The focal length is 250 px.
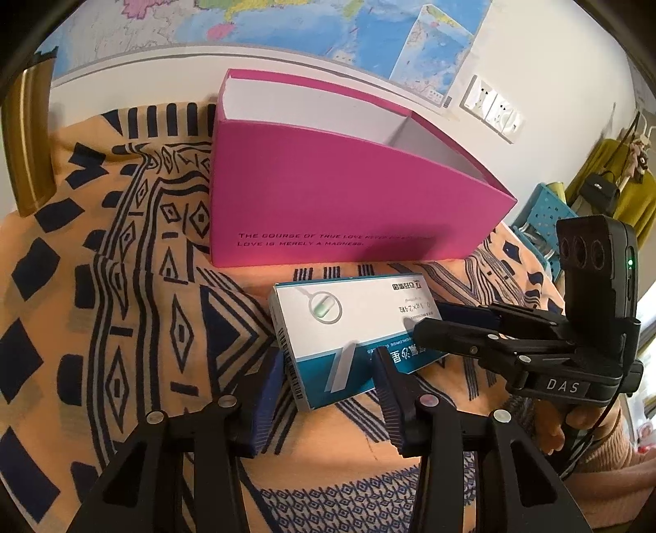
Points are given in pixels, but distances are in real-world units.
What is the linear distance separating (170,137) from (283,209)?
27.0cm

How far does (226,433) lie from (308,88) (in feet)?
1.262

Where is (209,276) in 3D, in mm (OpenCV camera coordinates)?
(-83, -7, 162)

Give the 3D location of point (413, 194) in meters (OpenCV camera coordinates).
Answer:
(0.064, -0.069, 0.174)

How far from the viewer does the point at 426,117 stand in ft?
1.303

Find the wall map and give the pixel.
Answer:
[286,24]

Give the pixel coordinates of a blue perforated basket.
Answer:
[545,213]

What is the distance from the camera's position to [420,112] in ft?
1.272

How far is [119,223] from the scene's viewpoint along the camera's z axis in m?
0.165

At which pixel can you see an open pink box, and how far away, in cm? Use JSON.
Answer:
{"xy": [328, 197], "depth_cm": 15.4}

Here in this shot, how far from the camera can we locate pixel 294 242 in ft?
0.593

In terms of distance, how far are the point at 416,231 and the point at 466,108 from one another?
0.436 meters

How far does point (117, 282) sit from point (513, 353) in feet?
0.755

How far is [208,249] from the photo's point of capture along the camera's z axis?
183 millimetres

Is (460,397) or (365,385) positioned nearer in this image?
(365,385)

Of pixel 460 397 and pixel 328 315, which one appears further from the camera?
pixel 460 397

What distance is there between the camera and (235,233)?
15.4 centimetres

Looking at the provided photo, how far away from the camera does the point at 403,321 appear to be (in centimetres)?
14.8

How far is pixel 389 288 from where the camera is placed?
0.511 feet

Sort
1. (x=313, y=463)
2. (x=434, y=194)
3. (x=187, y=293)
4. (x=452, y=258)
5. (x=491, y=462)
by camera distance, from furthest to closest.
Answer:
(x=452, y=258) → (x=434, y=194) → (x=187, y=293) → (x=313, y=463) → (x=491, y=462)

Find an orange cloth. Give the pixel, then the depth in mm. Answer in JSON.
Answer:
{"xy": [122, 287], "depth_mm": 122}
